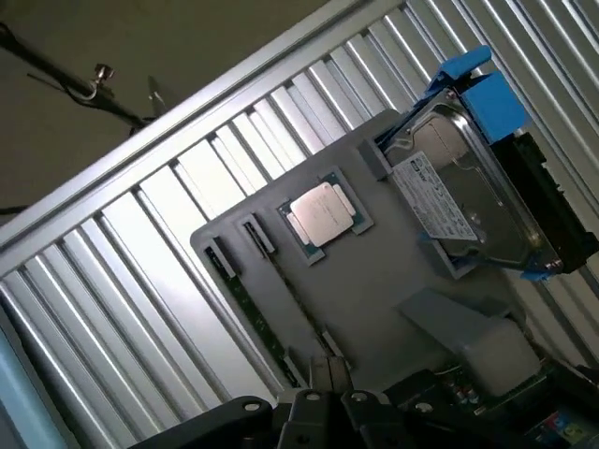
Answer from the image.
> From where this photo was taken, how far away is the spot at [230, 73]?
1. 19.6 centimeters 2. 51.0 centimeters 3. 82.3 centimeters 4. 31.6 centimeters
4. 31.6 centimeters
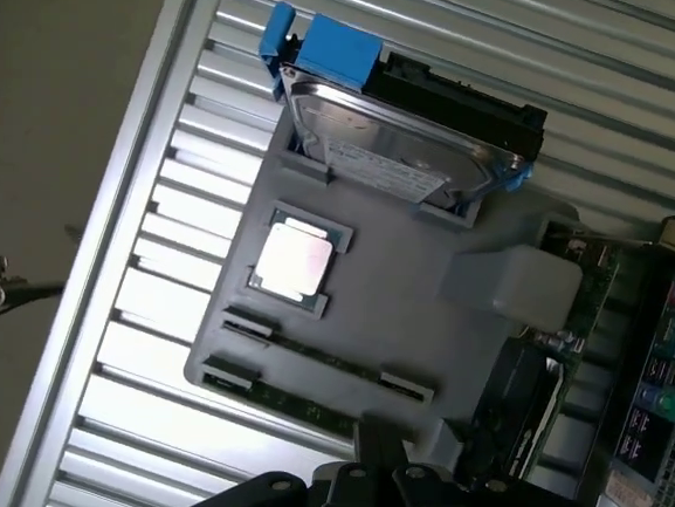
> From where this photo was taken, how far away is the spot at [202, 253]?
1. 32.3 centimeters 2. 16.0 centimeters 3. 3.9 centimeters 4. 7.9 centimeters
1. 32.3 centimeters
